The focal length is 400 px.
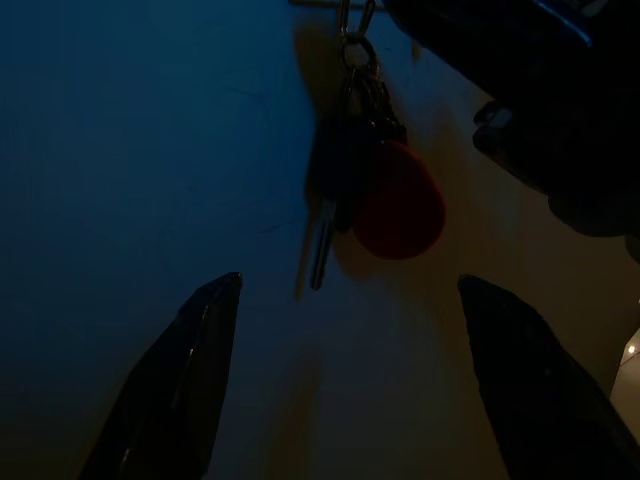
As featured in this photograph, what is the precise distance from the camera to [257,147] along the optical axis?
0.149 metres

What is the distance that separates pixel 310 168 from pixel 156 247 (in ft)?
0.218

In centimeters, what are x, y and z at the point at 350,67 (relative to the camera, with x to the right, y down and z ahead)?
(1.2, -6.9, 15.9)

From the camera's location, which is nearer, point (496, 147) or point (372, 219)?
point (496, 147)

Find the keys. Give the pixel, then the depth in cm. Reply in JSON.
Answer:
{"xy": [372, 180], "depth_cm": 15.5}

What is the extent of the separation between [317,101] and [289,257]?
64mm

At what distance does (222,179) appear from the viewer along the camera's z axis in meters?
0.145

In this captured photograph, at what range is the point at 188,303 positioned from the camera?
0.086m

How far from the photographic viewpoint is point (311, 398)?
0.176 meters

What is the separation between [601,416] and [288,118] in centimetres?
13.0

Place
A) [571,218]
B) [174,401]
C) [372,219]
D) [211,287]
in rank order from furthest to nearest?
[372,219] > [571,218] > [211,287] > [174,401]

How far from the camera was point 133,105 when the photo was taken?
12.4 centimetres

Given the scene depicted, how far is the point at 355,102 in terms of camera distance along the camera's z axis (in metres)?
0.164

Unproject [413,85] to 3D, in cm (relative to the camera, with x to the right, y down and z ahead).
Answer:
(4.3, -7.1, 18.1)

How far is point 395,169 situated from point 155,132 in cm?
8.5

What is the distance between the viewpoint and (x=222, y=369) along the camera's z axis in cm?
9.0

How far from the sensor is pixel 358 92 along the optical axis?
16.2 cm

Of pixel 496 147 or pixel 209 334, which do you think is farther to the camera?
pixel 496 147
